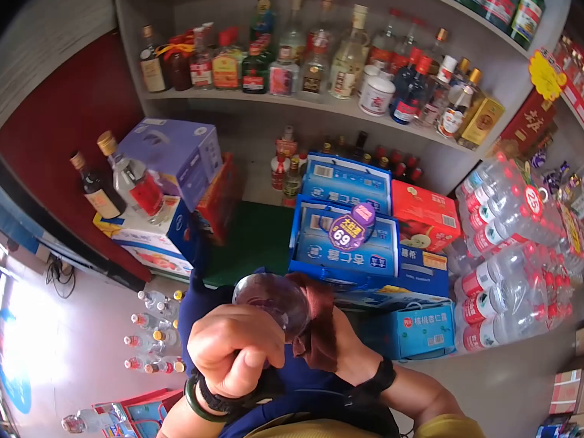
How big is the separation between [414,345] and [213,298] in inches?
21.34

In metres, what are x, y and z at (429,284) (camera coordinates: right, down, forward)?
(0.377, 0.177, 0.543)

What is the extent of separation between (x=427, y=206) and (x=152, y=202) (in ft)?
2.091

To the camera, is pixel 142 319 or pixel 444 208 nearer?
pixel 444 208

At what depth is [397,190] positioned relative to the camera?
0.548 meters

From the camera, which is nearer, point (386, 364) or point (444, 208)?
point (386, 364)

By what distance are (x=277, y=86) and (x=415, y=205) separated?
0.438 m

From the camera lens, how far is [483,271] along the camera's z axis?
0.476 metres

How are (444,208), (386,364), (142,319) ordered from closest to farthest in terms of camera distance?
(386,364)
(444,208)
(142,319)

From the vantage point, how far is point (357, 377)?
0.274 metres

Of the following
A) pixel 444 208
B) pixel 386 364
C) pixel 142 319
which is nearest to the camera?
pixel 386 364

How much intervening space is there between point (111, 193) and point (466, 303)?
96.9 cm

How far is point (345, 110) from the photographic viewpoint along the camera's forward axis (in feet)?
1.693

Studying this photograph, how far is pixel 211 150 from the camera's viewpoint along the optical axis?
21.99 inches

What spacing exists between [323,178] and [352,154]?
36.2 cm

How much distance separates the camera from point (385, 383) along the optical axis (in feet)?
0.841

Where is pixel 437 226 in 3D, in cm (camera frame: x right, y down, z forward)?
(36.3, 1.6, 50.4)

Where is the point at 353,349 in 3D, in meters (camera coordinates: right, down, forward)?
(0.085, 0.182, 0.283)

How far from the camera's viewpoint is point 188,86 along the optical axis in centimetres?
50.5

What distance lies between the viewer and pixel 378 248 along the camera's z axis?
49.4 cm

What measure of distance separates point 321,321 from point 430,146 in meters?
0.757

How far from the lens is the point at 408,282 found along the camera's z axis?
540 millimetres
